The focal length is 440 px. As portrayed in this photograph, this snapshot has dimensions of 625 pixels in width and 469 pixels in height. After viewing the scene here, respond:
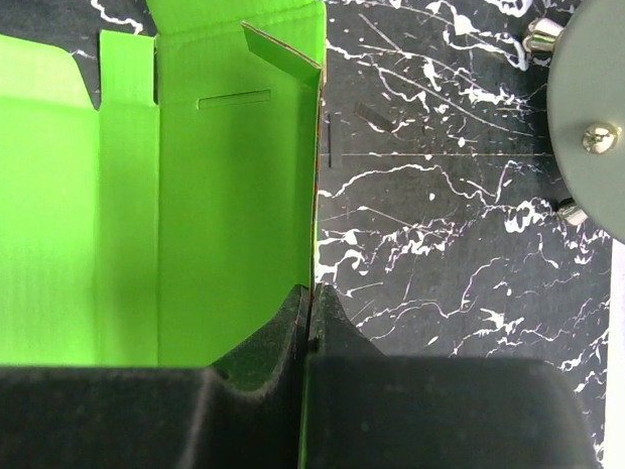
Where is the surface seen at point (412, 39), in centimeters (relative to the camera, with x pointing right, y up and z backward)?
(6.4, 12.3, -27.4)

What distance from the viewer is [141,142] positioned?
187 mm

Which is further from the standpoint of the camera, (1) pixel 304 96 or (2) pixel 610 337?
(2) pixel 610 337

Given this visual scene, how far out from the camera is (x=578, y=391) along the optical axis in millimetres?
440

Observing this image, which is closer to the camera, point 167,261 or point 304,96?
point 304,96

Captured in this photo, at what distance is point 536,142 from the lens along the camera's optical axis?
14.14 inches

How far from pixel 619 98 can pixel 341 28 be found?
0.646 feet

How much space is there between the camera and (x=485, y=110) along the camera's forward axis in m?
0.320

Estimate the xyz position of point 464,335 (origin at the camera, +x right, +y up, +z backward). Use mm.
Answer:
(116, -77, -327)

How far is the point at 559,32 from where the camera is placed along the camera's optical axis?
0.312 metres

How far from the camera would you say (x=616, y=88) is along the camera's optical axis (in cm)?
28.3

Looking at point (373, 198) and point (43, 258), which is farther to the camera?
point (373, 198)

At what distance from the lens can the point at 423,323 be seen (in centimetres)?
30.0

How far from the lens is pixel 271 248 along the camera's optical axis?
162mm

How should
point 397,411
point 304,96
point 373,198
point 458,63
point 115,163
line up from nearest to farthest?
point 397,411 < point 304,96 < point 115,163 < point 373,198 < point 458,63

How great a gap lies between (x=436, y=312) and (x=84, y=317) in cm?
22.2

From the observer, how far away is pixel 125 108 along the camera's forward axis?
0.185 m

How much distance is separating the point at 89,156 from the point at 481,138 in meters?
0.259

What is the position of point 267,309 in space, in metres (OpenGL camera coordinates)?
(-0.016, -0.028, -0.163)

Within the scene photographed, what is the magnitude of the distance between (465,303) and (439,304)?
0.030 metres

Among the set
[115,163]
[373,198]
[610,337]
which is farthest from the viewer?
[610,337]

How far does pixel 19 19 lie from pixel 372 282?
21.1 cm

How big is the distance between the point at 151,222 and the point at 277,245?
62 millimetres
